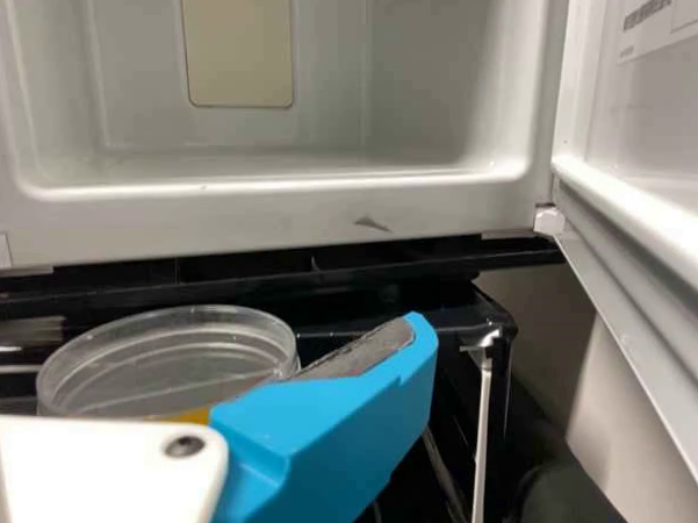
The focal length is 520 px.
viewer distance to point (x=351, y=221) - 0.276 m
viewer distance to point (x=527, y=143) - 0.293 m
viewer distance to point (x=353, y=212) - 0.275 m
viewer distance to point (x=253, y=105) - 0.508 m
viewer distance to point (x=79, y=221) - 0.239 m
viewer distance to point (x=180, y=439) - 0.068 m
